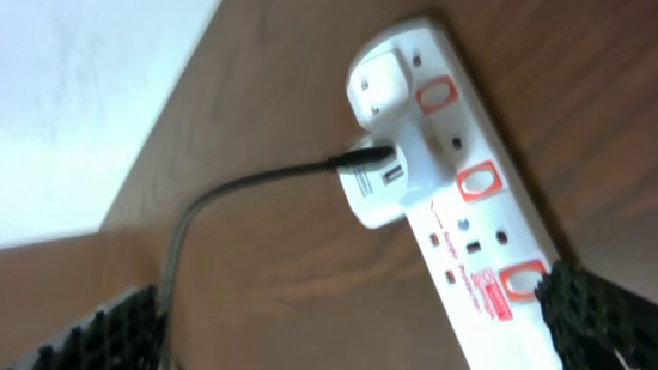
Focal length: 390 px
Question: is the white adapter located at (x=450, y=185) on the gripper's right side
Answer: yes

Question: How far ahead of your fingertips is the white adapter located at (x=450, y=185), counting only the way the gripper faces?
Answer: 10.3 centimeters

